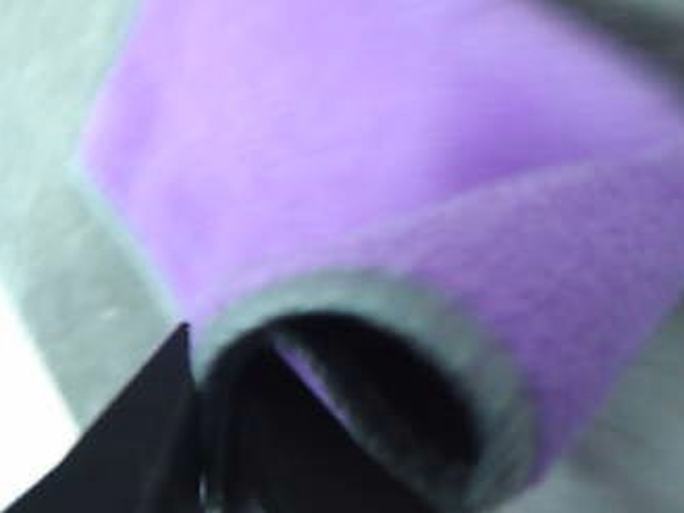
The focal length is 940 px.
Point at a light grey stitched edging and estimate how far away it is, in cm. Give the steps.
Pixel: (387, 304)
Edges: (242, 297), (536, 453)
Size in the image = √((536 − 242)² + (453 − 297)²) = 333 px
Actual size ≈ 3.3 cm
Depth = focal length × actual size ÷ size in the image = 940 × 3.3 ÷ 333 = 9.3 cm
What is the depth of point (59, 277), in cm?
32.7
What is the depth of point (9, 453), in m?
0.34
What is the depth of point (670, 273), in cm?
12.4
